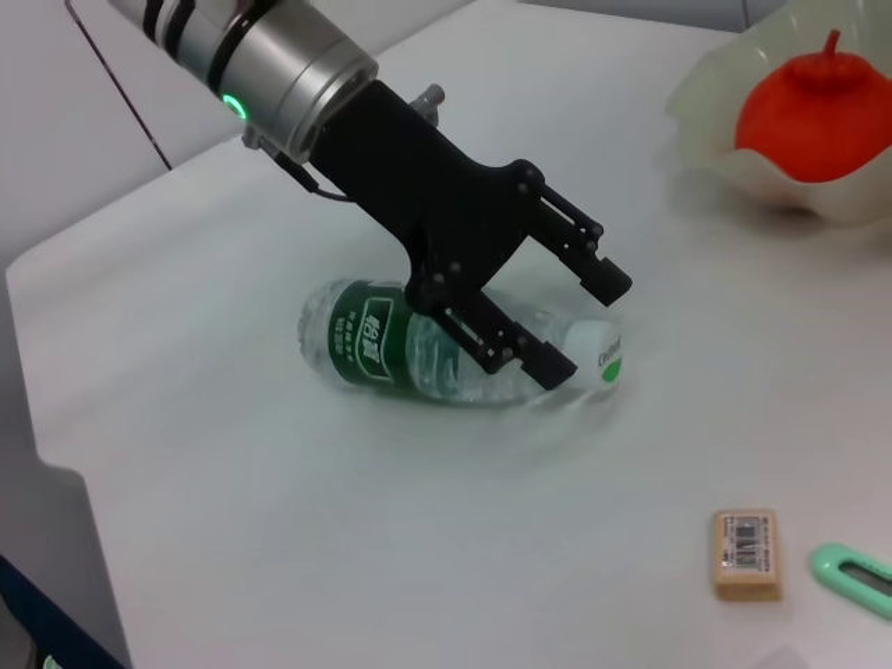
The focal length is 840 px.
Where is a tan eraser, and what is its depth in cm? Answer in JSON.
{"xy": [744, 535], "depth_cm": 30.9}
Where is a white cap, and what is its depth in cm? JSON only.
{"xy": [593, 344], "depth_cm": 37.8}
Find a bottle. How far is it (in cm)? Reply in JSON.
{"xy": [360, 335], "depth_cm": 41.7}
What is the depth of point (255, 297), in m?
0.614
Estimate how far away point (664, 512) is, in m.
0.344
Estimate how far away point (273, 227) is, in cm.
69.6
